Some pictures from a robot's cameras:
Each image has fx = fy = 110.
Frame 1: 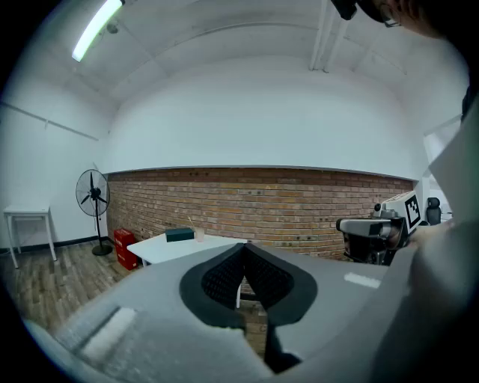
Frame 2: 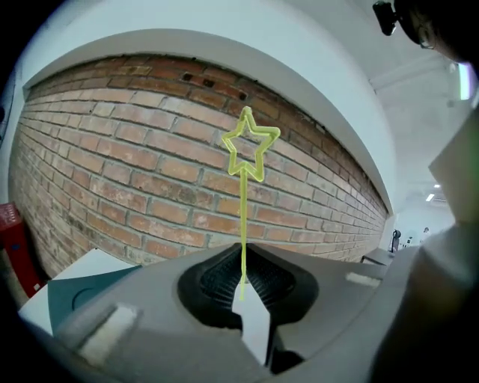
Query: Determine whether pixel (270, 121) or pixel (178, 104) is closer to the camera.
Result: pixel (178, 104)
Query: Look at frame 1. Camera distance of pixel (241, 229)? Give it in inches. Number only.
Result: 40.7
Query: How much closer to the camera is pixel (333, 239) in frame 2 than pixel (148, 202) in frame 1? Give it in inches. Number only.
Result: 29.5
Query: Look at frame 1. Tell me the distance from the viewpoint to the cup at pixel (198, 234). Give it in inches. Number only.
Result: 35.5
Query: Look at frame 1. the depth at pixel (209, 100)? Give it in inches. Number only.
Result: 40.1
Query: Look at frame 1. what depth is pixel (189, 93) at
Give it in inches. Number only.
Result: 42.8
